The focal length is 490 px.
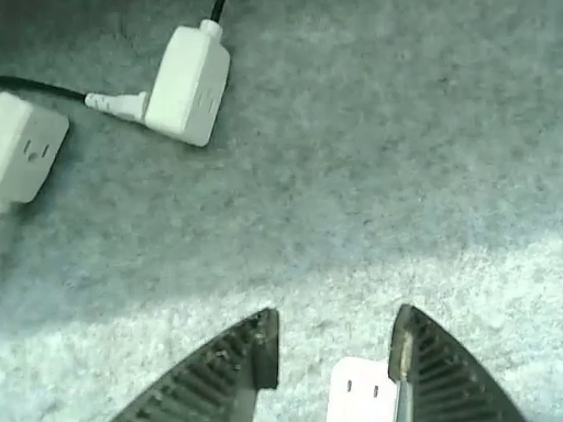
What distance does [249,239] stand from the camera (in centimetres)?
24.8

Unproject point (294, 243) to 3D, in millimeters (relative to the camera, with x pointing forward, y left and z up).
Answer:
(244, -6, -16)

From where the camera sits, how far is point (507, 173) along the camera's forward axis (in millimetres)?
231

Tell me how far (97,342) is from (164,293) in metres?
0.043

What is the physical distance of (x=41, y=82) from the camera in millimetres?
264

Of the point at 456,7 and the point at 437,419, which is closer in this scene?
the point at 437,419

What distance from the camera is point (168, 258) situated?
253 millimetres

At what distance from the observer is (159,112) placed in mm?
225

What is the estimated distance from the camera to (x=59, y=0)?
0.873 feet

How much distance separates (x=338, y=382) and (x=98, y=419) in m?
0.127

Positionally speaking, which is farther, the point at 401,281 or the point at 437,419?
the point at 401,281

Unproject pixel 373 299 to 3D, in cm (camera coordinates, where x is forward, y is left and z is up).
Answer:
(23.7, -4.5, -4.3)

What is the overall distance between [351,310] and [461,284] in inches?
2.13

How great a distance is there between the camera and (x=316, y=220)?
0.243 meters

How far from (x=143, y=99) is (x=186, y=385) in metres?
0.174

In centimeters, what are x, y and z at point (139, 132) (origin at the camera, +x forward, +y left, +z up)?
(25.8, 7.2, 4.0)

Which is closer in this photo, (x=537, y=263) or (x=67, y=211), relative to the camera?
(x=537, y=263)

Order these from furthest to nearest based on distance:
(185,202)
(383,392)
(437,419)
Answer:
(185,202) > (383,392) > (437,419)

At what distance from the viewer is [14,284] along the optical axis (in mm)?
265

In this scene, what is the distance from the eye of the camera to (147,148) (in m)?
0.257

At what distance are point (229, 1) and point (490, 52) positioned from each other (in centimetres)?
13.1

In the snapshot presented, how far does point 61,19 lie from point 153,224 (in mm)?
116

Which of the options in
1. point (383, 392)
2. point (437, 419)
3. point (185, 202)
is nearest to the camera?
point (437, 419)
